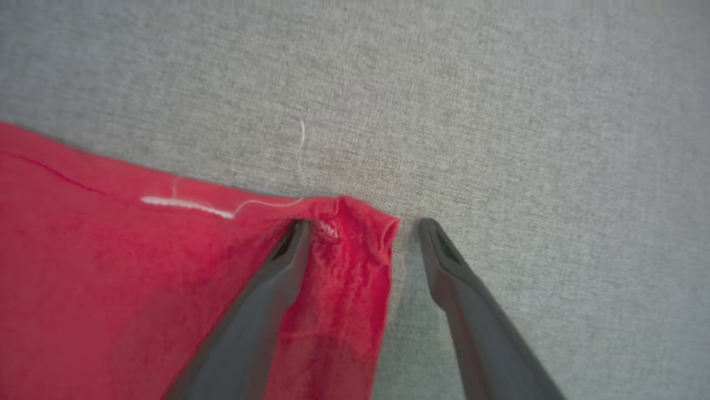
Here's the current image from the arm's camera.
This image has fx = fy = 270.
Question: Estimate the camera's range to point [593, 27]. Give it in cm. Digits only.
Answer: 12.0

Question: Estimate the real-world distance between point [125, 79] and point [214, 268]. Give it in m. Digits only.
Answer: 0.067

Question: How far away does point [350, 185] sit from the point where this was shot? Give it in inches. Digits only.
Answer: 3.7

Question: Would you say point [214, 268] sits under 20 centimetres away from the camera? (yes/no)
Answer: yes

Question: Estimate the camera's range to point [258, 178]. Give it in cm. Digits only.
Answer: 9.0

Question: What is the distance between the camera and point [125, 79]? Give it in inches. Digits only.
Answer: 3.3

